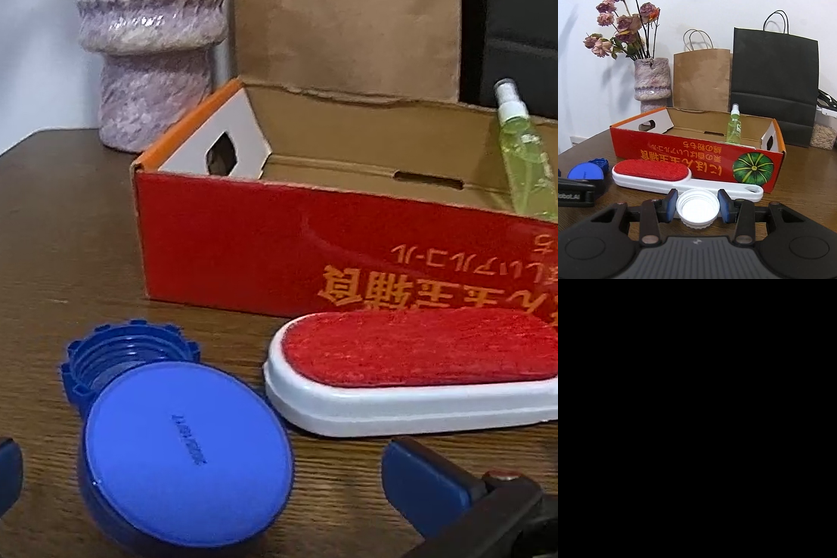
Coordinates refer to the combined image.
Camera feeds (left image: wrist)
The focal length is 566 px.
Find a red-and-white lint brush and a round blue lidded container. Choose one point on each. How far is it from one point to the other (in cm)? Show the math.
Red-and-white lint brush: pixel (449, 377), depth ≈ 19.1 cm
Round blue lidded container: pixel (188, 457), depth ≈ 16.2 cm
Gap across the image ≈ 9.6 cm
Depth gap = 19.1 - 16.2 = 2.9 cm
Distance = √(gap across the image² + depth gap²) = √(9.6² + 2.9²) = 10.0 cm
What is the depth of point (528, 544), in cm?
8.1
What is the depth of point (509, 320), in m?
0.218
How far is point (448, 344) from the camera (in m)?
0.206
